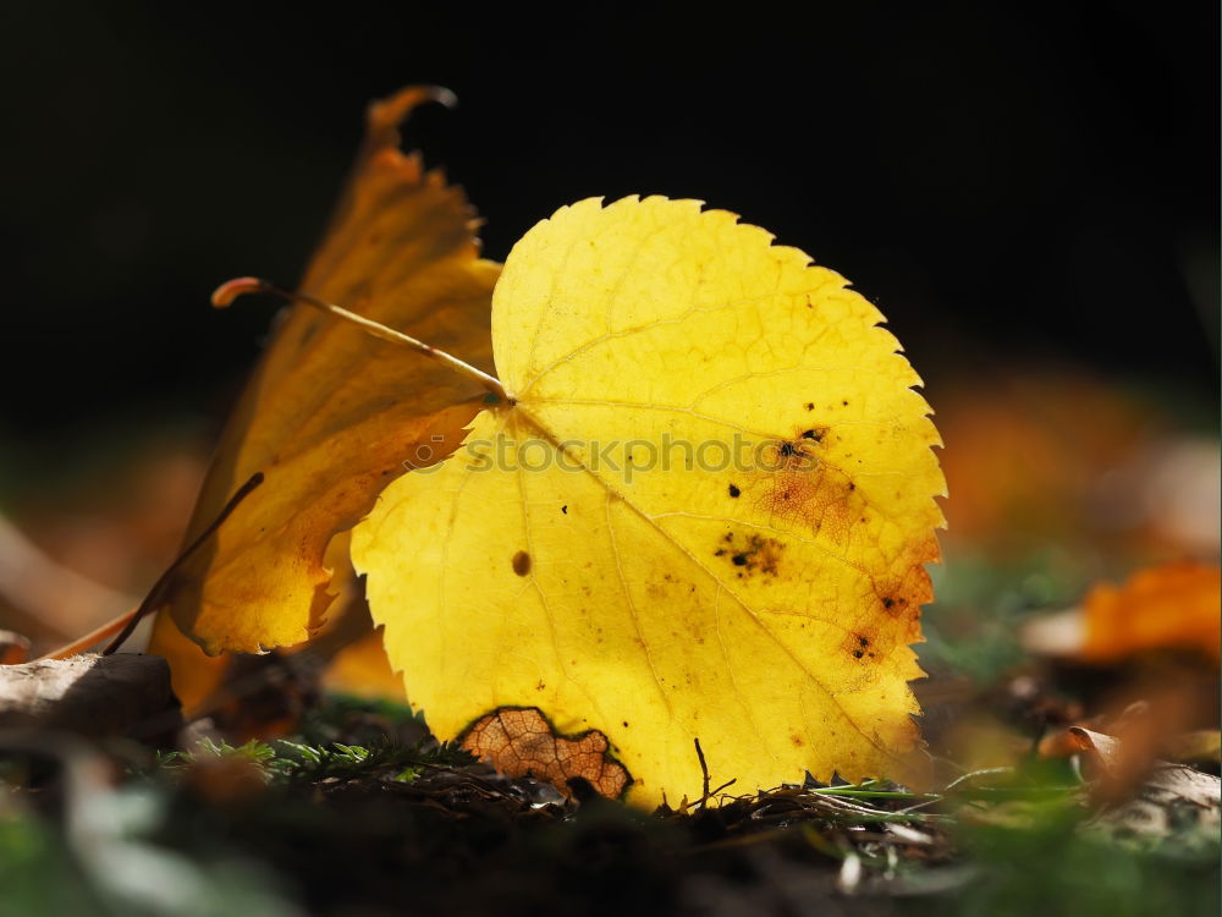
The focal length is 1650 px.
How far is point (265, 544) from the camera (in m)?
0.16
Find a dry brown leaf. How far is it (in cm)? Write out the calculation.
Position in the image: (341, 401)
Opposite edges: (194, 690), (434, 93)
Size in the image = √((434 − 194)² + (690 − 93)²) = 643 px
Actual size ≈ 6.6 cm
Distance = focal length × actual size / size in the image = 1650 × 6.6 / 643 = 16.9 cm
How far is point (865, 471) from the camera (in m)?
0.16
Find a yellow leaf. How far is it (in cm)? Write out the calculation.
Position in the image: (670, 539)
Opposite edges: (655, 197), (689, 794)
Size in the image = √((689 − 655)² + (794 − 197)²) = 598 px
Actual size ≈ 5.7 cm
Distance = focal length × actual size / size in the image = 1650 × 5.7 / 598 = 15.7 cm
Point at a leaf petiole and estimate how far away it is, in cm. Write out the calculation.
Position in the image: (362, 322)
Opposite edges: (230, 280), (513, 397)
Size in the image = √((513 − 230)² + (397 − 280)²) = 306 px
Actual size ≈ 3.0 cm
Distance = focal length × actual size / size in the image = 1650 × 3.0 / 306 = 16.2 cm
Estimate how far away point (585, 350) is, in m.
0.16
